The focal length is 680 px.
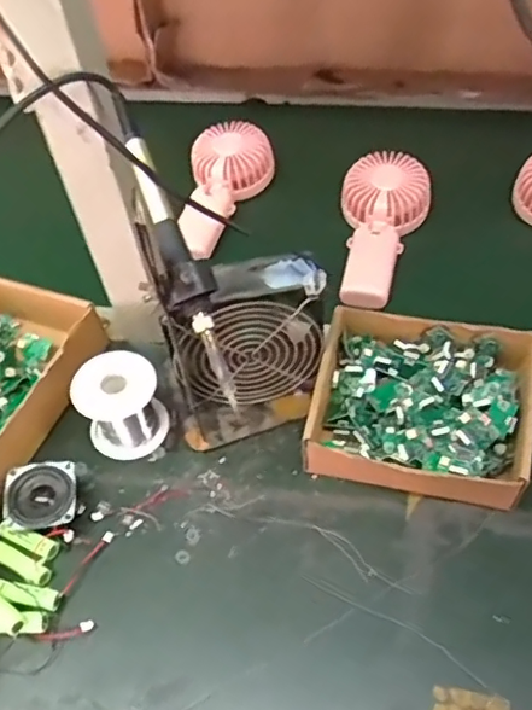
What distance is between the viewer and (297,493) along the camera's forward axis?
519 mm

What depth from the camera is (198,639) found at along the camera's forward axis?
1.501 feet

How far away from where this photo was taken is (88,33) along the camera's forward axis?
434mm

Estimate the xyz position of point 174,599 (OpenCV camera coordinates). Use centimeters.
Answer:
(-6.6, 17.7, 47.6)

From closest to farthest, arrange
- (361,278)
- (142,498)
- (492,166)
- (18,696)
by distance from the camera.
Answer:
(18,696)
(142,498)
(361,278)
(492,166)

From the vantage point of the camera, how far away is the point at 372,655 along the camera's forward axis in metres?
0.443

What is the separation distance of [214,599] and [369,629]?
0.112m

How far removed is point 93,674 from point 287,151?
57.5 cm

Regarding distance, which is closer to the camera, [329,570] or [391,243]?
[329,570]

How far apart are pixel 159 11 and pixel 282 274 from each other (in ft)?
1.603

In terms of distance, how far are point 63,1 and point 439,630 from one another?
0.454 m

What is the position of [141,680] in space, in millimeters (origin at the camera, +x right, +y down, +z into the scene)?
(-85, 223, 448)

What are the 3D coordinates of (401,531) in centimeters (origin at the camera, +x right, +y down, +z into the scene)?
(10.2, 13.3, 49.7)

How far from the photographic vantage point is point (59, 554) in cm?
50.4

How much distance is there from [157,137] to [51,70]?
0.410 metres

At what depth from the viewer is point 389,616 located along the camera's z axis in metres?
0.454

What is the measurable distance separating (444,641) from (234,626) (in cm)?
14.5

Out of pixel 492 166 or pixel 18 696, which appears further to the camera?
pixel 492 166

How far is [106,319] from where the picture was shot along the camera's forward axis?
63.2 centimetres

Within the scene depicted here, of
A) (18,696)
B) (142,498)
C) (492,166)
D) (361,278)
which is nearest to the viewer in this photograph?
(18,696)

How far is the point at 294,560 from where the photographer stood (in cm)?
48.7

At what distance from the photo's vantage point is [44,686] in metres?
0.449

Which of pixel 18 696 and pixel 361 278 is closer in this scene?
pixel 18 696
